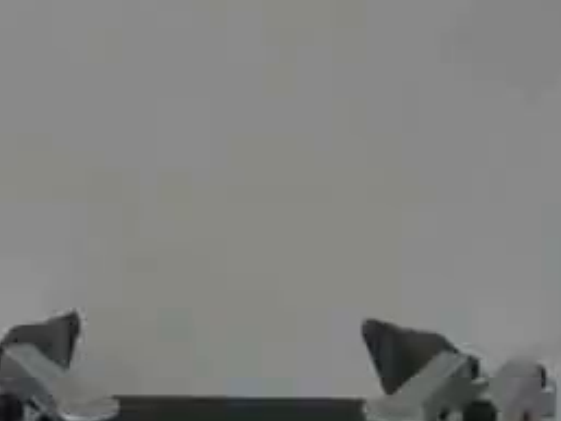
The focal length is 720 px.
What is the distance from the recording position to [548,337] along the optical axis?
2.299ft

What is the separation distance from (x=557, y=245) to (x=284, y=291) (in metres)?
0.246

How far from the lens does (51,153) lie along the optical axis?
0.652 metres

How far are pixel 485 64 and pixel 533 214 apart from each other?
5.57 inches

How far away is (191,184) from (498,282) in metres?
0.293

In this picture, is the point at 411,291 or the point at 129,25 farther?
the point at 411,291

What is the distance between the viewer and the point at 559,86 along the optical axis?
2.108 feet

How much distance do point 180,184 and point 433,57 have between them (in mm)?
250

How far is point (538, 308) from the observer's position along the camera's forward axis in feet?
2.278

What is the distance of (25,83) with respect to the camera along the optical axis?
635mm

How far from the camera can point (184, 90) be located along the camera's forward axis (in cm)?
63.8

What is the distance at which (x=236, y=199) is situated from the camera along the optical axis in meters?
0.666

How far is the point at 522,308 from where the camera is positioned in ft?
2.279

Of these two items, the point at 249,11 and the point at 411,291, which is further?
the point at 411,291

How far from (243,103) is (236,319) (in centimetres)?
20.7

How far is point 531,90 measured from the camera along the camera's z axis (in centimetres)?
64.3

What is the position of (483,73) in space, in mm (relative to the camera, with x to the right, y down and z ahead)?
(172, -120, 639)

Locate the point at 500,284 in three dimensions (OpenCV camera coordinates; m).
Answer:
(0.196, 0.065, 0.689)

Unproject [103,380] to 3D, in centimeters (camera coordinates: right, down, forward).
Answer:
(-17.8, 16.9, 71.8)

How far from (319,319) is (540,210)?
219 mm
